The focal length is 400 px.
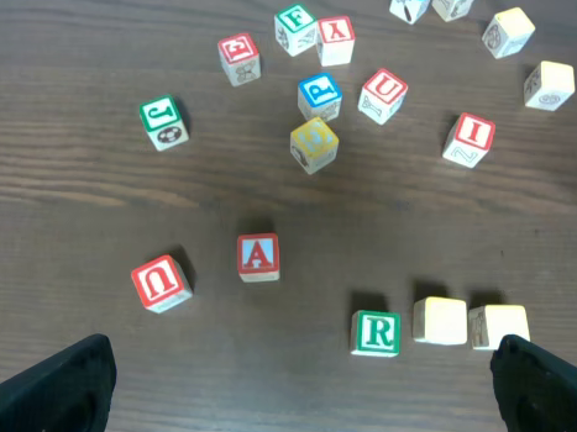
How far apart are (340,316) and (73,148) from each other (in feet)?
0.90

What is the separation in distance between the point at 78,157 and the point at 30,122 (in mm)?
61

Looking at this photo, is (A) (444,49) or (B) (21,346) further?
(A) (444,49)

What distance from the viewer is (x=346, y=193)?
1.138ft

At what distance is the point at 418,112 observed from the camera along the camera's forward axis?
0.38m

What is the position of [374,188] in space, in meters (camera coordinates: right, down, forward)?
(0.076, -0.024, 0.348)

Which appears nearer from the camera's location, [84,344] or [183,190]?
[84,344]

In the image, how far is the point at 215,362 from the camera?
0.30 metres

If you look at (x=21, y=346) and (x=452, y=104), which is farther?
(x=452, y=104)

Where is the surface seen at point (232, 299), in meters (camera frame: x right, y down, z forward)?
(-0.043, 0.065, 0.315)

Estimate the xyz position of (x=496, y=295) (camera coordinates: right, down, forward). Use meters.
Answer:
(0.167, 0.064, 0.317)

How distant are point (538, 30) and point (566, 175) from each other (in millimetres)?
172

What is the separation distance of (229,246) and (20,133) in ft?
0.72

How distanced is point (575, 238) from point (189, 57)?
0.39 meters

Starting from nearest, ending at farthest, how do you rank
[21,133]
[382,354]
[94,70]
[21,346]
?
[382,354] → [21,346] → [21,133] → [94,70]

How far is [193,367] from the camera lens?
298mm

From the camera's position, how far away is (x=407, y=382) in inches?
11.61

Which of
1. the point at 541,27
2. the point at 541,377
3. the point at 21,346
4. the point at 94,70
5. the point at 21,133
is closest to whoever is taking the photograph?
the point at 541,377

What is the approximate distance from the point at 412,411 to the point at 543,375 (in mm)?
246

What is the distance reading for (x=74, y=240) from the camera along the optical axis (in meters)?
0.33

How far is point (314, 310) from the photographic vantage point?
0.31m

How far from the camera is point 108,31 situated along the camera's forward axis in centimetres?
40.6

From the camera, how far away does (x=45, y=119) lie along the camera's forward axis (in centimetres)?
37.0
